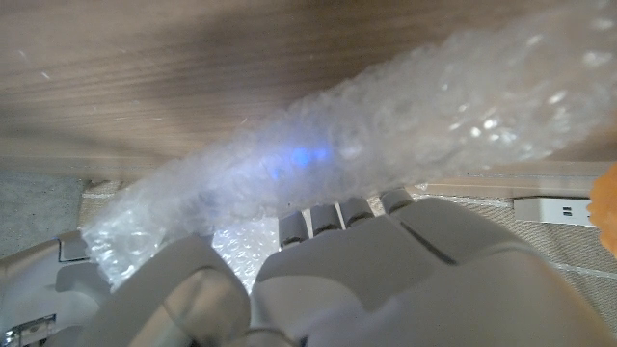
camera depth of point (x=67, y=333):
17cm
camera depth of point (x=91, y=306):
19cm
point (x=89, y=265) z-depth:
20cm
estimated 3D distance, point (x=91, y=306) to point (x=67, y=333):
2cm
